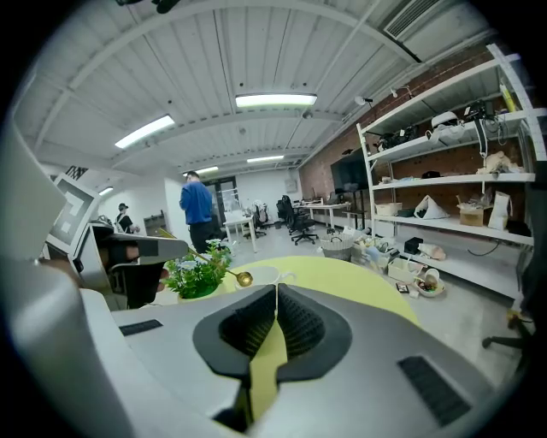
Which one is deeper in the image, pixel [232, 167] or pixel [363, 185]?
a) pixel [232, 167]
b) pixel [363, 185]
a
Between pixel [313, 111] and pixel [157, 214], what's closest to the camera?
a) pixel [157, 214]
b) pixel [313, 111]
b
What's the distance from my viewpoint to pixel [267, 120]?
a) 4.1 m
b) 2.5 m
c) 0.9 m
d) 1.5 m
b
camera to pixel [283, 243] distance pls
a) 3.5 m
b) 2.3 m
a
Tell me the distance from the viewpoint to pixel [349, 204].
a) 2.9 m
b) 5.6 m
a
